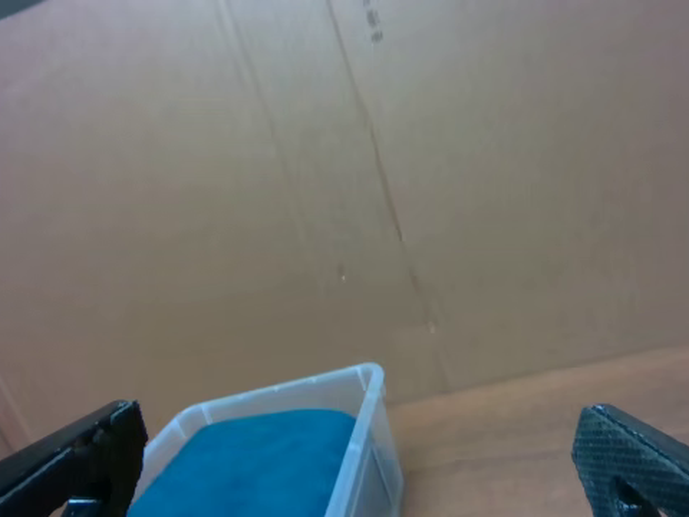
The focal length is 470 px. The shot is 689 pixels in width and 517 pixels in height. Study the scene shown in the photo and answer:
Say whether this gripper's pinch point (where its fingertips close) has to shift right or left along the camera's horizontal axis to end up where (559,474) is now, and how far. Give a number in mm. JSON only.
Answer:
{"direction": "right", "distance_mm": 211}

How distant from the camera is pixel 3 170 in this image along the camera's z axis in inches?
30.68

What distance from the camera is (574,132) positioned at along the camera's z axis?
569 millimetres

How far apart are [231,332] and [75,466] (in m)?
0.694

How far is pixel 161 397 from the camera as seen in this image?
31.99 inches

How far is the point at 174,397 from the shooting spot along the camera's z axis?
0.806 m

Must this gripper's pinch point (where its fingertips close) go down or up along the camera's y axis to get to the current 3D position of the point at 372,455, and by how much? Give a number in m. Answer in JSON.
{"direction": "down", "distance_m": 0.149}

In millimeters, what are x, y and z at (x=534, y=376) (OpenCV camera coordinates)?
(265, 165, 638)

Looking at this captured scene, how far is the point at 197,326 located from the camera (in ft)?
2.503

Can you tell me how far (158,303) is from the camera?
769 mm

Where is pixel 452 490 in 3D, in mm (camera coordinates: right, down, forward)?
(115, 246, 489)

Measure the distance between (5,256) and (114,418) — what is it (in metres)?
0.917

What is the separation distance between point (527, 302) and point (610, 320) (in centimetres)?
11.0

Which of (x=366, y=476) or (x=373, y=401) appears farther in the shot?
(x=373, y=401)

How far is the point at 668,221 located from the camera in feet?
1.856

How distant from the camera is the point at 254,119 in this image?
0.660m

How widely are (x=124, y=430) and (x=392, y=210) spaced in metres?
0.577

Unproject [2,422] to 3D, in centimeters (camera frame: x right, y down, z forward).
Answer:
(-66.8, 32.1, 92.3)

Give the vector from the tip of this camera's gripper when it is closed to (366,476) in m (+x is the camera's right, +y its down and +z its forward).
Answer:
(0.017, 0.154, 0.309)

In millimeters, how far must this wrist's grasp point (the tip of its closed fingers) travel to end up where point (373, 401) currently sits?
382

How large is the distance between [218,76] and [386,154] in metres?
0.261

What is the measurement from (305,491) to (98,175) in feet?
1.955

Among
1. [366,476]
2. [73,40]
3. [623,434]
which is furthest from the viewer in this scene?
[73,40]

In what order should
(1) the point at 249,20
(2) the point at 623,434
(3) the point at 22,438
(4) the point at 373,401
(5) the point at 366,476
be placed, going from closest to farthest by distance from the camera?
(2) the point at 623,434
(5) the point at 366,476
(4) the point at 373,401
(1) the point at 249,20
(3) the point at 22,438

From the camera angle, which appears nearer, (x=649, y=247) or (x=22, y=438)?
(x=649, y=247)

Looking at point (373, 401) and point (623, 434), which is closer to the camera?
point (623, 434)

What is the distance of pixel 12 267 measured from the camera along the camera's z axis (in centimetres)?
82.3
